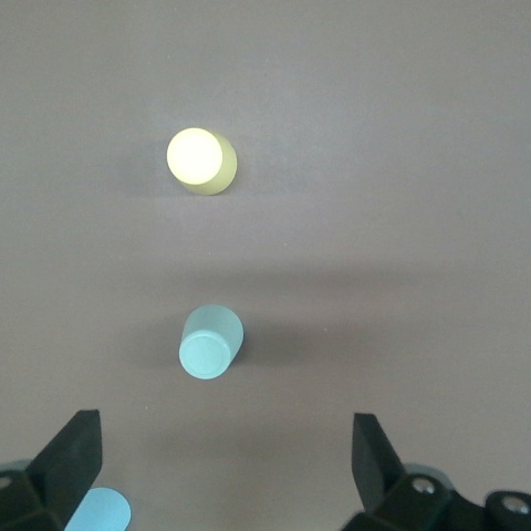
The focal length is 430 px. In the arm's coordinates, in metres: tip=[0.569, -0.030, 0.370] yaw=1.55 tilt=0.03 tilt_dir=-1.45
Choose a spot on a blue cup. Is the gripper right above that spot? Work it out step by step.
Blue cup: pixel (214, 332)
Where the gripper would land: (255, 279)
Error right in the image ≈ -0.043 m
Error up in the image ≈ -0.046 m
Image right, in the arm's axes = (cos(yaw), sin(yaw)) = (cos(1.55), sin(1.55)) = (0.021, 1.000)
Image up, in the arm's axes = (-sin(yaw), cos(yaw)) = (-1.000, 0.021)
Move = error right * image right + error up * image up = -0.043 * (0.021, 1.000) + (-0.046) * (-1.000, 0.021) = (0.045, -0.044) m
New position = tip + move = (0.569, -0.030) + (0.045, -0.044) = (0.614, -0.074) m
Length of the move = sqrt(0.045^2 + (-0.044)^2) = 0.063 m
Lined up (within 0.02 m)? 0.063 >= 0.02, so no
